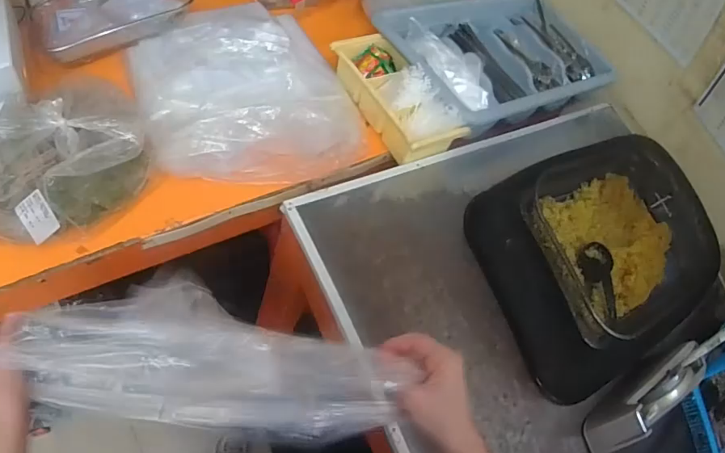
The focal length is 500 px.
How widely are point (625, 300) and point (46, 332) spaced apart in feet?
2.51

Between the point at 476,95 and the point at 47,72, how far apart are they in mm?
725

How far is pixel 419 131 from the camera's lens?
0.71 metres

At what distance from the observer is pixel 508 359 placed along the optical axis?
624mm

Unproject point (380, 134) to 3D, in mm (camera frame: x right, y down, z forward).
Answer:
(31, -140, 771)

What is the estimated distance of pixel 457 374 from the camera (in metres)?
0.41

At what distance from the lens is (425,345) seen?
16.83 inches

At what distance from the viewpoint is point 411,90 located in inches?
29.09

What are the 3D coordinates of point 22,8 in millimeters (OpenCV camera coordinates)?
(-613, -434, 722)

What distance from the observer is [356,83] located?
2.544 ft

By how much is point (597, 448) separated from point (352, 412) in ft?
1.32

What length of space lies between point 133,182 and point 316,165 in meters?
0.26

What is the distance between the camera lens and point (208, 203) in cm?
64.5

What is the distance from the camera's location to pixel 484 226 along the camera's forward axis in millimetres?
702

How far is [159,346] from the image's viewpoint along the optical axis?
1.217ft

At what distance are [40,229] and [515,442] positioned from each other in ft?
2.11

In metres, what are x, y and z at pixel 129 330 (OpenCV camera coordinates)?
(-0.191, 0.088, 0.377)
